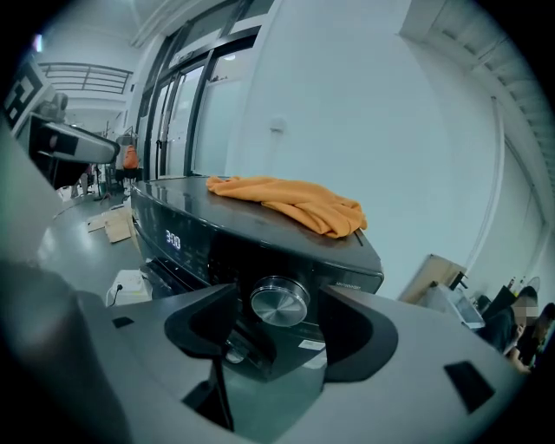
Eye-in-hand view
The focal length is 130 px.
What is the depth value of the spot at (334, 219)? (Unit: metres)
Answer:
0.176m
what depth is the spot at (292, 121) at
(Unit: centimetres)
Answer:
74.0cm
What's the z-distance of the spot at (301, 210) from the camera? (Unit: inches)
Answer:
8.7in
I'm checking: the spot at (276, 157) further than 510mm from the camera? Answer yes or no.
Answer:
yes
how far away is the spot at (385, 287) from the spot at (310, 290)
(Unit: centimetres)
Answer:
118.0cm
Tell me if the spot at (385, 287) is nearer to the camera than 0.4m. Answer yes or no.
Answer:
no
